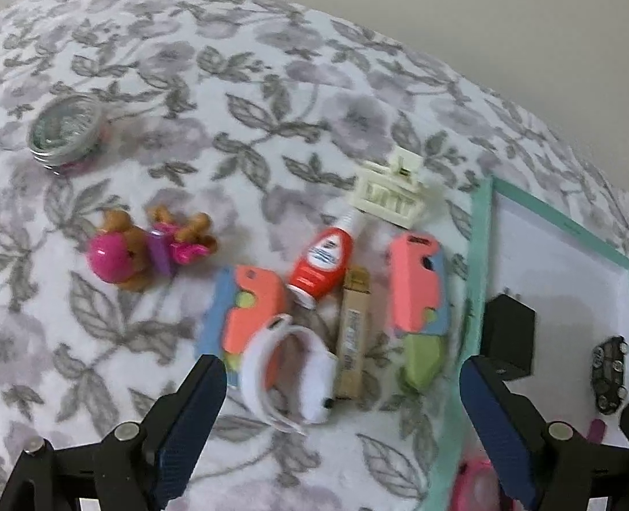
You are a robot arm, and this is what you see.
Relative to the camera, pixel x=50, y=365 sits at a depth of 6.7 inches.
In the depth comparison of pixel x=599, y=381 and pixel x=367, y=510, the closer one is pixel x=367, y=510.
Of pixel x=548, y=187 and pixel x=547, y=349, the more distant from the viewpoint is pixel x=548, y=187.
Pixel x=248, y=55 and pixel x=226, y=166 differ in depth, and the closer of them is pixel x=226, y=166.
A string stretched from pixel x=248, y=55 to pixel x=547, y=349 would measure 15.6 inches.
